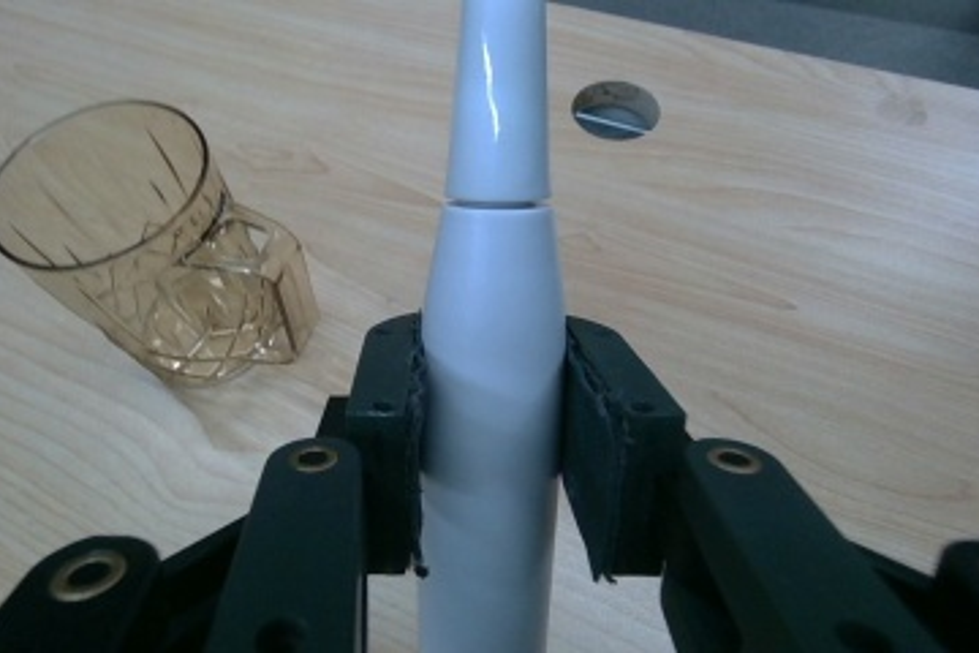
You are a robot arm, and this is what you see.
What does the mug near x=140, y=246 measure across?
A. 16mm
B. 70mm
C. 34mm
B. 70mm
Which of the toothbrush near x=493, y=368 and the mug near x=140, y=246 is the camera farther from?
A. the mug
B. the toothbrush
A. the mug
